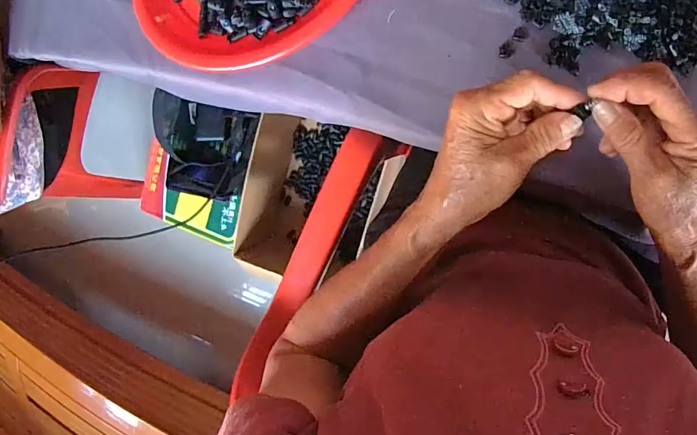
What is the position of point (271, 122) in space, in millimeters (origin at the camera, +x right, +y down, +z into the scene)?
(-152, -183, 850)

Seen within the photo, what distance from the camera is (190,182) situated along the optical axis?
34.91 inches

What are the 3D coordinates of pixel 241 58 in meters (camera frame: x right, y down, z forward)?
(-0.097, -0.139, 0.370)

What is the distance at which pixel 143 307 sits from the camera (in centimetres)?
113.2

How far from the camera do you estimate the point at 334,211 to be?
41.3cm

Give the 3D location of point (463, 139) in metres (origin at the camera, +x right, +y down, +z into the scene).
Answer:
(0.064, -0.045, 0.247)

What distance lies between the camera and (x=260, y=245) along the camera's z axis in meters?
0.917

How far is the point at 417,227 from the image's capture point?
10.96 inches

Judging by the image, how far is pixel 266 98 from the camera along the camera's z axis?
1.289 feet

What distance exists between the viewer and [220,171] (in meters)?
0.864

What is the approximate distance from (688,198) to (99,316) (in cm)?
130.4

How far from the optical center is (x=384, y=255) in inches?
11.91

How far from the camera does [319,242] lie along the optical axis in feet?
1.371
